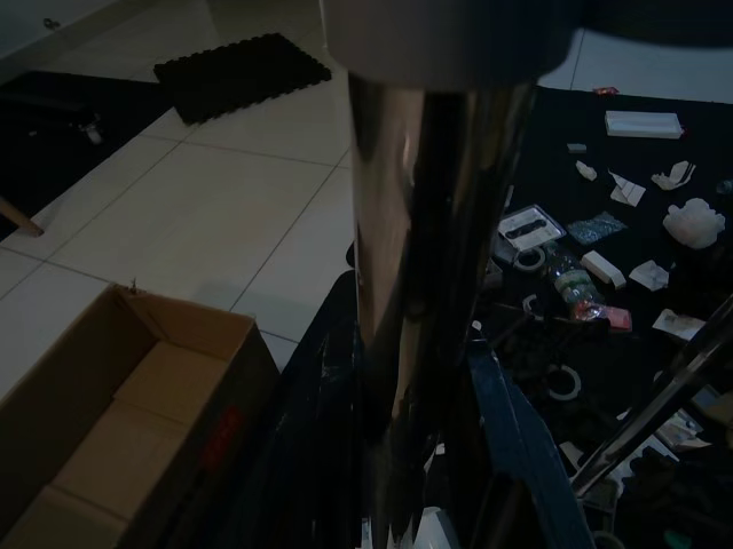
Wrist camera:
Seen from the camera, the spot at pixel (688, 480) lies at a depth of 23.8 in.
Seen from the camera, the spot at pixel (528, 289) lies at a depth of 35.3 in.
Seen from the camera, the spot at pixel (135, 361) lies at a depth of 33.8 in.
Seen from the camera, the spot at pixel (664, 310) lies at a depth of 31.4 in.
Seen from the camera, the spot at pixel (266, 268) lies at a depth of 40.1 in.
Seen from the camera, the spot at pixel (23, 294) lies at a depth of 40.7 in.
